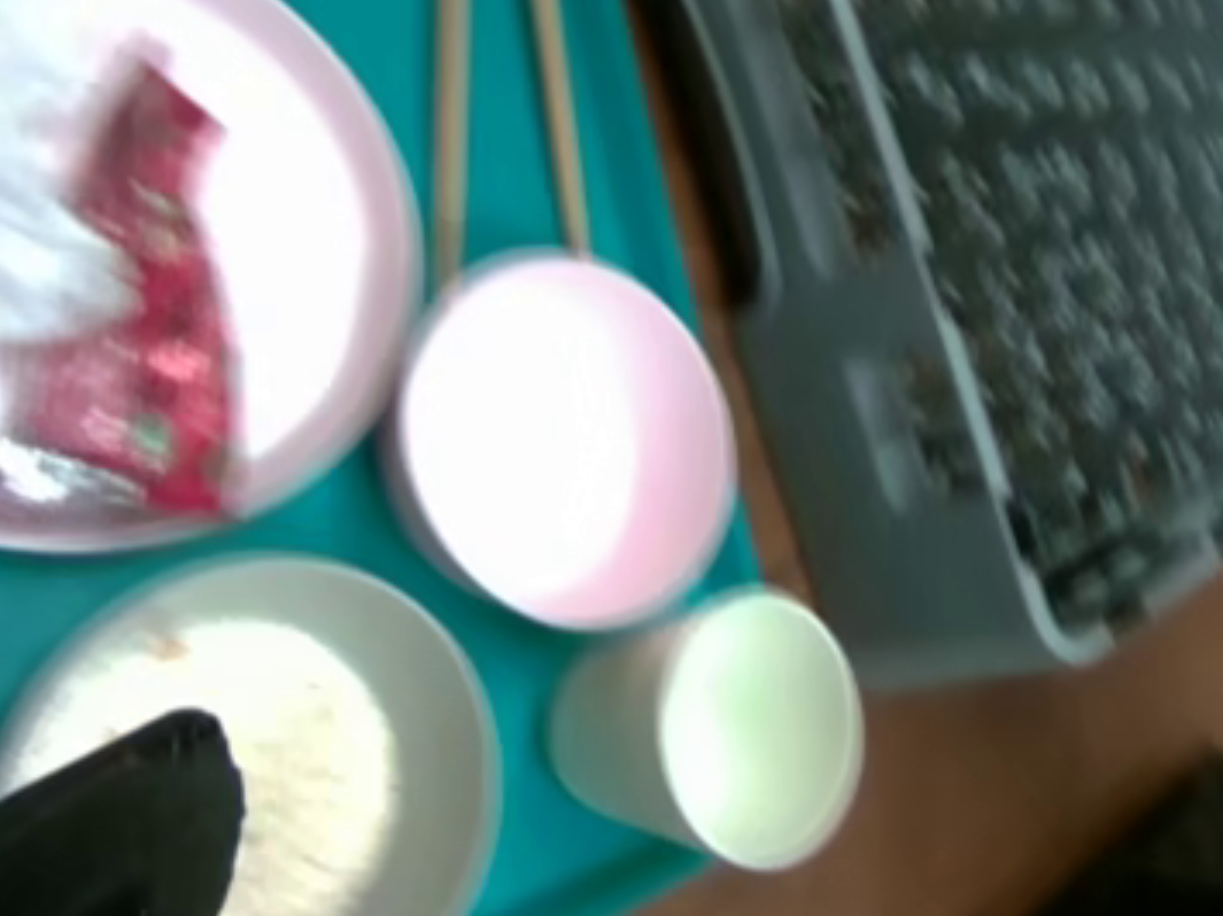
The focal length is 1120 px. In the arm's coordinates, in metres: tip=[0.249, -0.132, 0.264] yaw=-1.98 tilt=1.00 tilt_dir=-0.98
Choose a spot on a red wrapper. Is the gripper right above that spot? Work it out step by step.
Red wrapper: pixel (125, 390)
Where the gripper would land: (104, 752)
Gap right in the image ≈ -0.018 m
Gap up in the image ≈ 0.088 m
Image right, in the arm's axes = (cos(yaw), sin(yaw)) = (cos(-1.98), sin(-1.98)) = (-0.398, -0.917)
Image up, in the arm's axes = (-sin(yaw), cos(yaw)) = (0.917, -0.398)
Move = gap right * image right + gap up * image up = -0.018 * (-0.398, -0.917) + 0.088 * (0.917, -0.398) = (0.088, -0.019) m
Goal = tip + move = (0.249, -0.132) + (0.088, -0.019) = (0.337, -0.151) m
Distance to move = sqrt(0.088^2 + (-0.019)^2) = 0.090 m
Lined up (within 0.02 m)? 0.090 >= 0.02, so no
